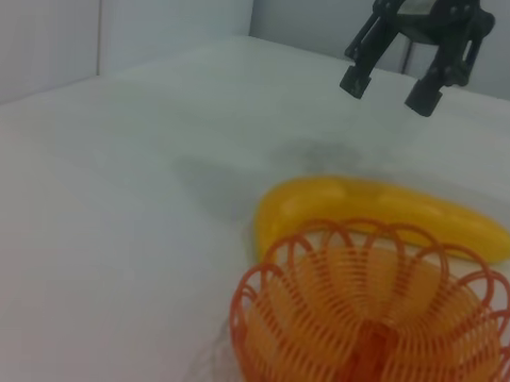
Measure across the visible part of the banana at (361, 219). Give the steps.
Physical size ≈ 18.4 cm
Edge pixels: (253, 218), (496, 221)
Size in the image = √((496 - 253)² + (221 - 218)²) = 243 px
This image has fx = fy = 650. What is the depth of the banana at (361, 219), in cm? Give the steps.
Depth = focal length × physical size / size in the image = 650 × 18.4 / 243 = 49.2 cm
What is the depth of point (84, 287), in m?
0.40
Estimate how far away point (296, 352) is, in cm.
32.8
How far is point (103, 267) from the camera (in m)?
0.42
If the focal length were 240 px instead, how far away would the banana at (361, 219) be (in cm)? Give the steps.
Depth = focal length × physical size / size in the image = 240 × 18.4 / 243 = 18.2 cm
